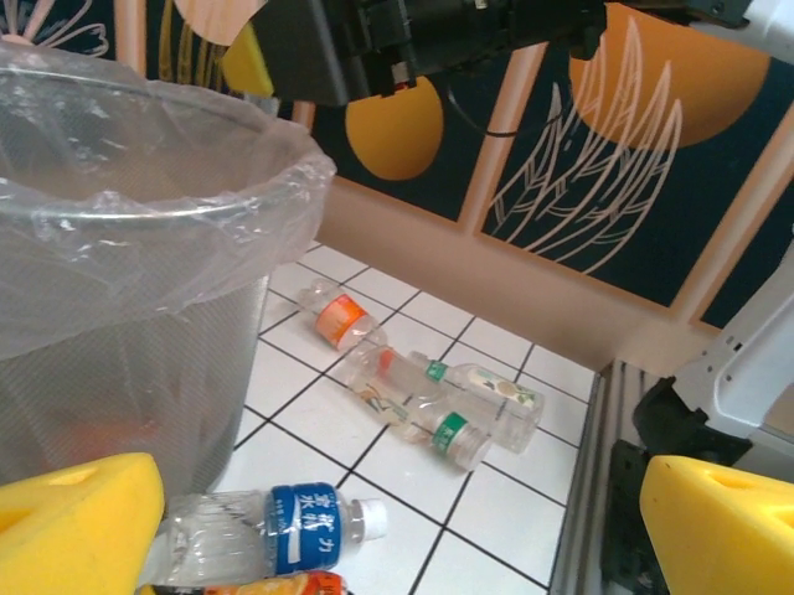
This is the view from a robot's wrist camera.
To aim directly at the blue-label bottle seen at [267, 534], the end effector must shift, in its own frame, down.
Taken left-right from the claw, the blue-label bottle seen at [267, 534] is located 9.1 cm left.
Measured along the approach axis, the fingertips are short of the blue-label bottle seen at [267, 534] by 16.3 cm.
